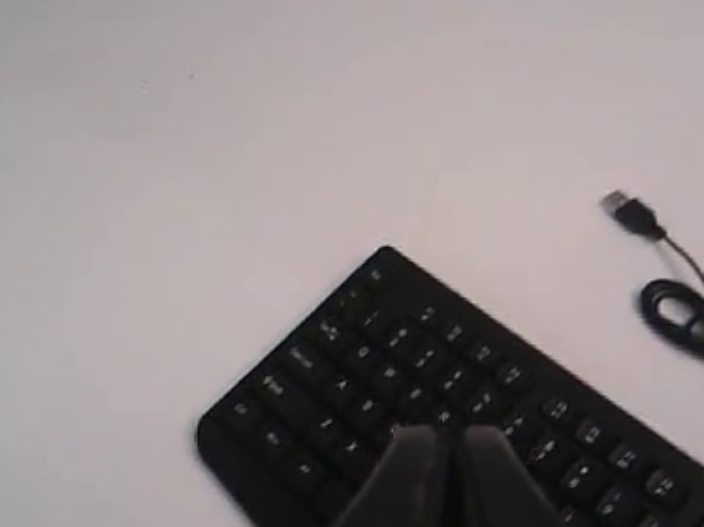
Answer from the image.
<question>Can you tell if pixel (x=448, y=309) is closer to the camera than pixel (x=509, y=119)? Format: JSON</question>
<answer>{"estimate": true}</answer>
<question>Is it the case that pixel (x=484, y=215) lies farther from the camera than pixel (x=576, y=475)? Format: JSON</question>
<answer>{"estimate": true}</answer>
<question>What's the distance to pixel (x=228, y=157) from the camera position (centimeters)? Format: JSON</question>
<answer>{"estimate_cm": 59.8}</answer>
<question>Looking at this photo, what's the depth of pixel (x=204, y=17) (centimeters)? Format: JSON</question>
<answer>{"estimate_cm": 69.3}</answer>
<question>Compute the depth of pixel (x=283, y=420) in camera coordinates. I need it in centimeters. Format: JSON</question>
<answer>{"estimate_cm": 45.7}</answer>
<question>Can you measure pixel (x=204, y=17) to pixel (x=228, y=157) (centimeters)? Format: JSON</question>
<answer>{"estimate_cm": 14.9}</answer>
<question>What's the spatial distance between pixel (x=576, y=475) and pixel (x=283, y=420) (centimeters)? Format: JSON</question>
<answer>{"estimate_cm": 14.5}</answer>
